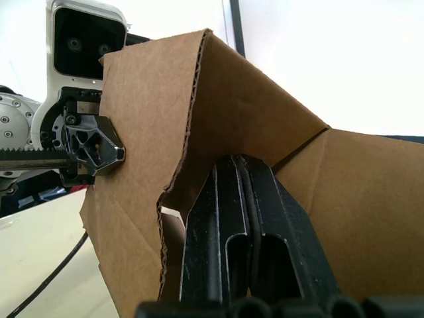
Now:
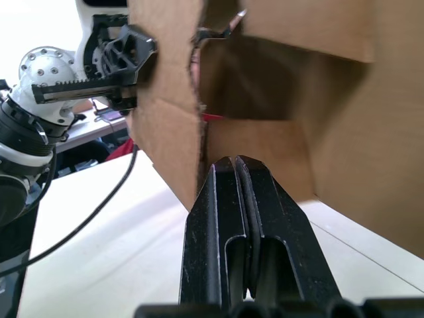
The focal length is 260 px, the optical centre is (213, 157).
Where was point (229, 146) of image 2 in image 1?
hidden
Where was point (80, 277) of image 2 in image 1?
out of view
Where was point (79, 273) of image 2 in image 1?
out of view
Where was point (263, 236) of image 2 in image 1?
on the gripper
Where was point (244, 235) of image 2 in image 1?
on the gripper
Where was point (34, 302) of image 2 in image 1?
out of view
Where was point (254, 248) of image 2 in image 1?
on the gripper
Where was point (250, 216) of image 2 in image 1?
on the gripper
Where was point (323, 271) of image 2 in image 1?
on the gripper
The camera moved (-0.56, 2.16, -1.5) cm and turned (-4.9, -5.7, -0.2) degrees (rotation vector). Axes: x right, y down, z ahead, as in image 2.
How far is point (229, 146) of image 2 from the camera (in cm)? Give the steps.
Same point in image 1: hidden, so can't triangulate
Depth: about 10.9 cm
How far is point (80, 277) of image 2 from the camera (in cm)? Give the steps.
Same point in image 1: out of view, so can't triangulate
Depth: about 33.3 cm
